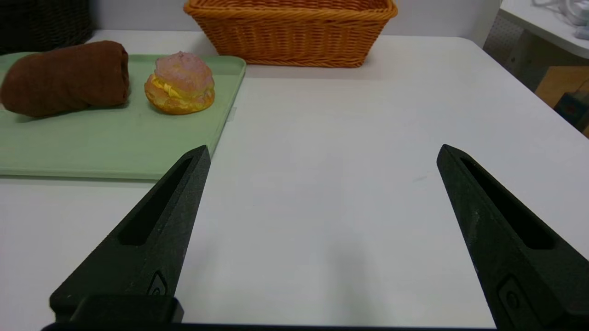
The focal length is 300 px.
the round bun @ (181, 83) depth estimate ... 32.2 centimetres.
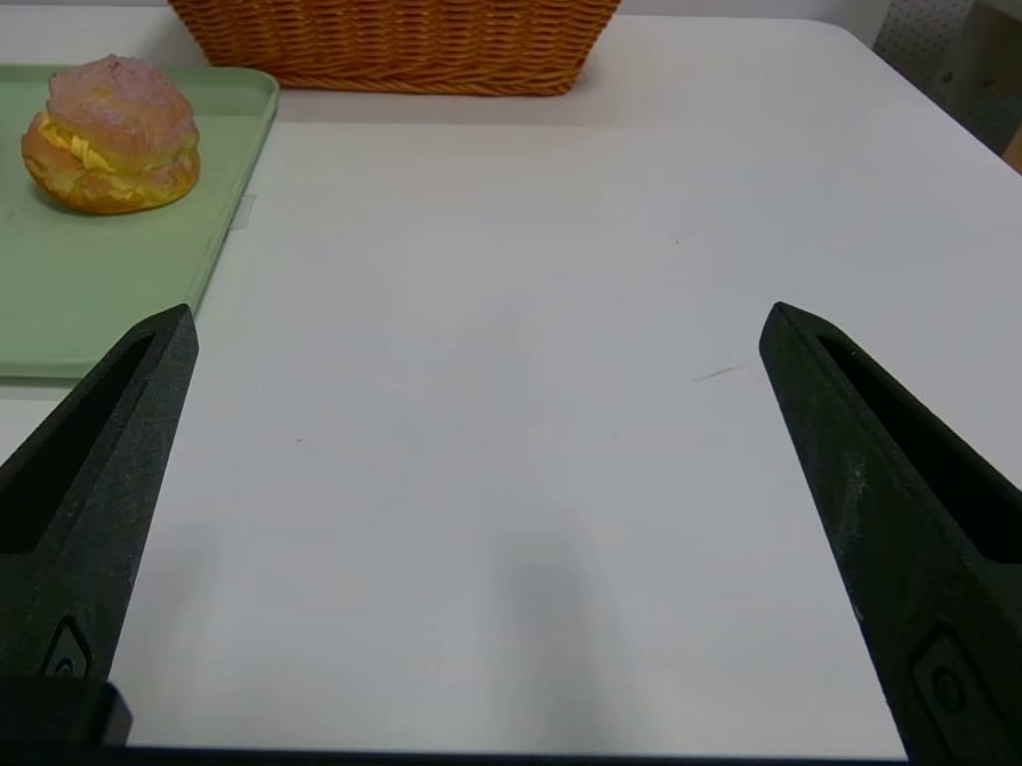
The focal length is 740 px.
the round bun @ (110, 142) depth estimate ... 31.7 centimetres.
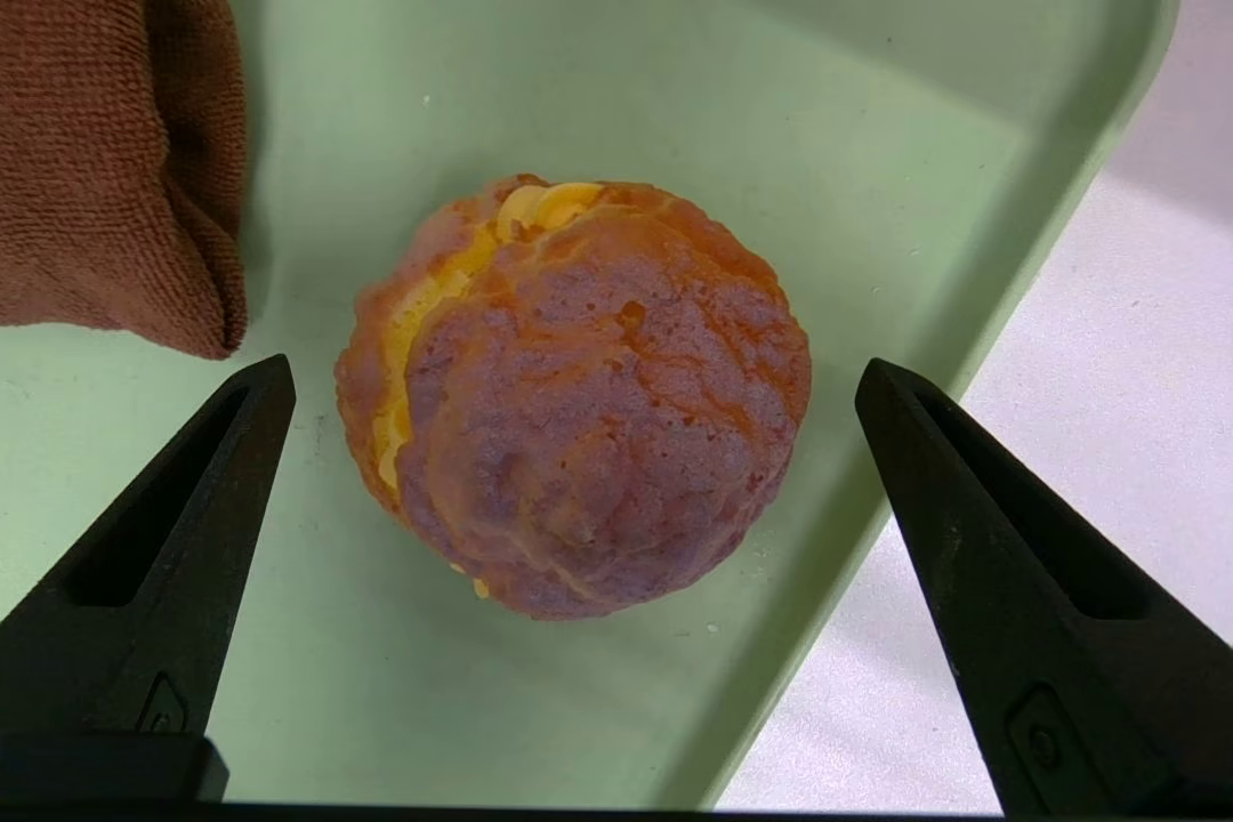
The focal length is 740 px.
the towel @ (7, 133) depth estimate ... 10.1 centimetres.
